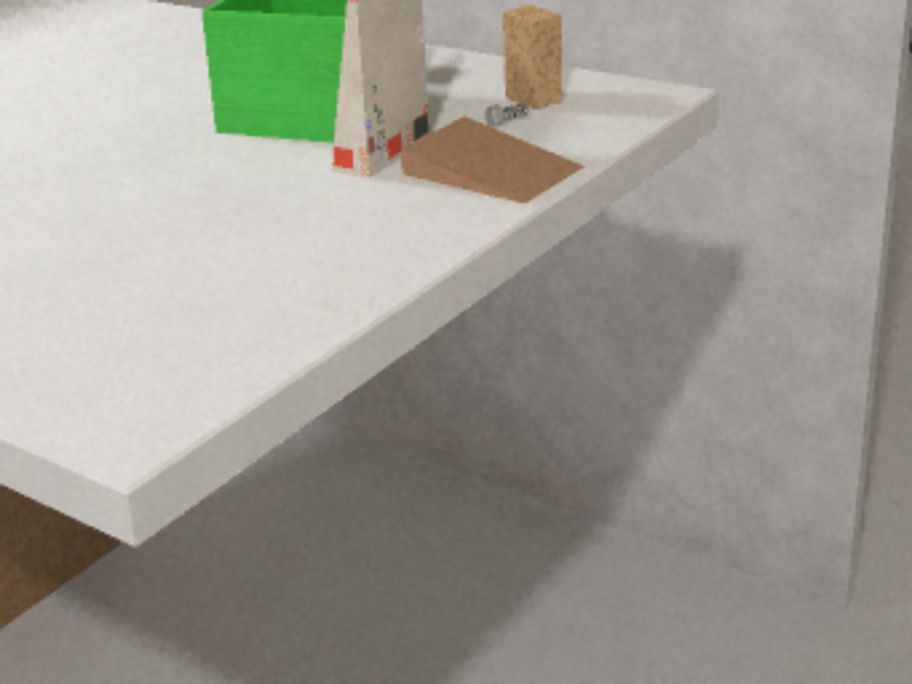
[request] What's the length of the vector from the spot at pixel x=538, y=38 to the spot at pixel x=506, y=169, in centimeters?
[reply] 13 centimeters
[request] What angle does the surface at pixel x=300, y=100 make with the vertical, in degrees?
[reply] 0 deg
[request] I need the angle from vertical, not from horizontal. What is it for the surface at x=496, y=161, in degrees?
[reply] 79 deg
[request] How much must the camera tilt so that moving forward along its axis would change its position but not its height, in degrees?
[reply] 29 deg
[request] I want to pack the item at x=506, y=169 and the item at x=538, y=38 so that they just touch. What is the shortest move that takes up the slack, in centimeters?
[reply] 7 centimeters
